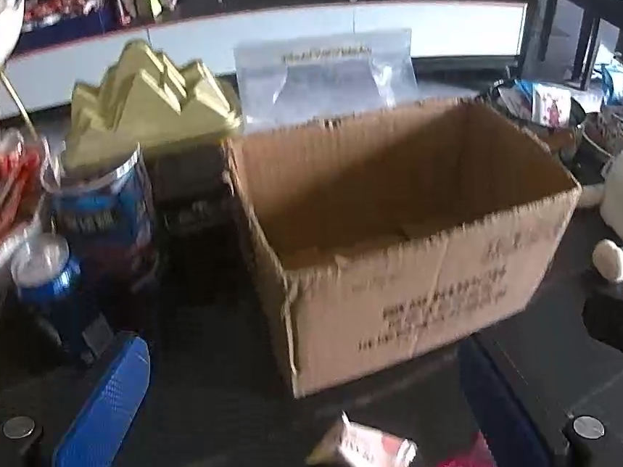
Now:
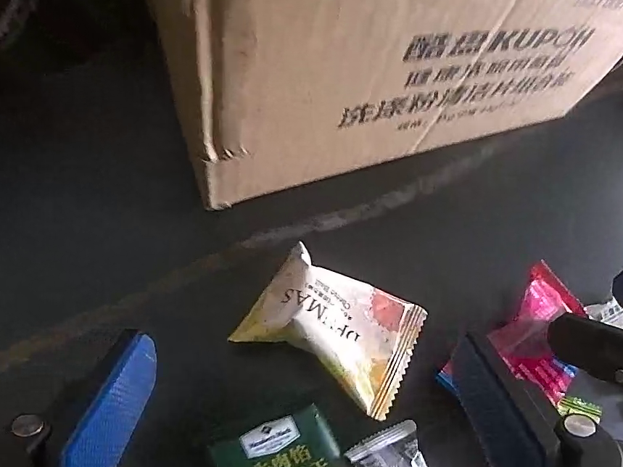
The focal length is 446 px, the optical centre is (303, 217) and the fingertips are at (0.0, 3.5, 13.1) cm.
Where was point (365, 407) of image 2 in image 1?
out of view
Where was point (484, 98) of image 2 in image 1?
[445, 320]
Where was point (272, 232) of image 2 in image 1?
[329, 407]
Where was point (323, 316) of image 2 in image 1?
[354, 448]
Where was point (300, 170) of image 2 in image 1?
[342, 373]
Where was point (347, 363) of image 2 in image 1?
out of view
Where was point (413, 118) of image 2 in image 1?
[401, 340]
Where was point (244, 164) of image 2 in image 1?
[311, 374]
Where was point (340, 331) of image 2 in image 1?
[364, 456]
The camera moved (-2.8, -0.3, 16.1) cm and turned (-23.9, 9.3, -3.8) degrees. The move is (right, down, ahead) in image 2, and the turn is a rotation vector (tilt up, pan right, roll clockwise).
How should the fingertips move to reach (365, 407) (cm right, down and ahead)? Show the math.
Same point in image 1: out of view, so can't triangulate
Depth by eye ≈ 15.4 cm
Right of the camera ≈ 2.3 cm
Down from the camera ≈ 7.1 cm
Offset = (right, down, depth) - fingertips = (2.3, 7.1, 15.4) - (0.0, 3.5, 13.1) = (2.3, 3.6, 2.3) cm
Would the fingertips close on that exact spot? no
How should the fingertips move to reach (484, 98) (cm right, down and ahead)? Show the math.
Same point in image 1: (445, 320)
Lens distortion: significant, but it mostly cancels in the depth
Without the rotation = (445, 320) rotated by (23.9, -9.3, 3.8) degrees = (366, 137)
Shift in x = 366 - 484 = -118 px
Pixels from centre = 366 - 303 = 63 px
Depth = (focal length * move right - pixels from centre * move ahead) / shift = (446 * (-2.8) - 63 * 16.1) / (-118) = (-1248.8 - 1014.3) / (-118) = -2263.1 / (-118) = 19.2 cm
Right of the camera ≈ 8.5 cm
Down from the camera ≈ -5.6 cm
Offset = (right, down, depth) - fingertips = (8.5, -5.6, 19.2) - (0.0, 3.5, 13.1) = (8.5, -9.1, 6.1) cm
Would the fingertips close on that exact spot? no
